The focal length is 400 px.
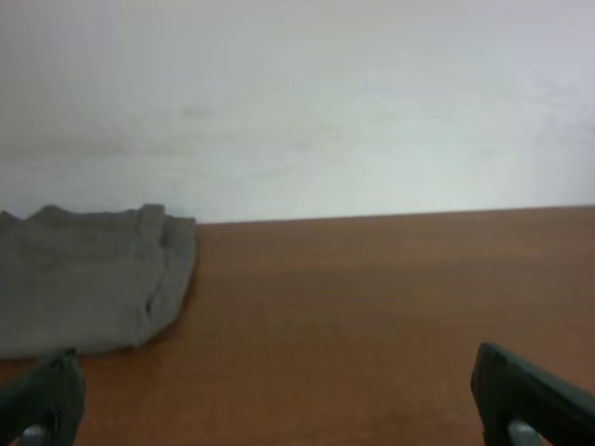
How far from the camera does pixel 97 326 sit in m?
0.377

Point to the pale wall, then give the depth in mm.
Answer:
(280, 100), 576 mm

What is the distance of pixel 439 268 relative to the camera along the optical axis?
535 mm

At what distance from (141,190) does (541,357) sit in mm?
545

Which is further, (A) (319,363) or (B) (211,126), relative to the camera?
(B) (211,126)

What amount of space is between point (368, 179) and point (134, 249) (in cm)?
36.7

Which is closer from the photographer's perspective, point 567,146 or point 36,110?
point 36,110

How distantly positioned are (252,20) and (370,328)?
1.359 feet

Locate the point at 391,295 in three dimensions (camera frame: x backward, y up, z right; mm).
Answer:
(-479, -85, 110)

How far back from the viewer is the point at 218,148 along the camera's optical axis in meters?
0.592

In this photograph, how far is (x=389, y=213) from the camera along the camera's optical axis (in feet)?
2.235

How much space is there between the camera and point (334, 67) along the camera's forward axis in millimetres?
567

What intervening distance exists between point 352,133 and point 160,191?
305 millimetres

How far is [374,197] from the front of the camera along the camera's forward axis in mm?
664

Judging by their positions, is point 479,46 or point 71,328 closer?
point 71,328

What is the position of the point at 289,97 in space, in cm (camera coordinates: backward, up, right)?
(-57.5, 18.0, -1.2)

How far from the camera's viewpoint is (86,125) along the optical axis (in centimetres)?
55.1

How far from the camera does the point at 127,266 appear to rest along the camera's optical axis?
18.45 inches
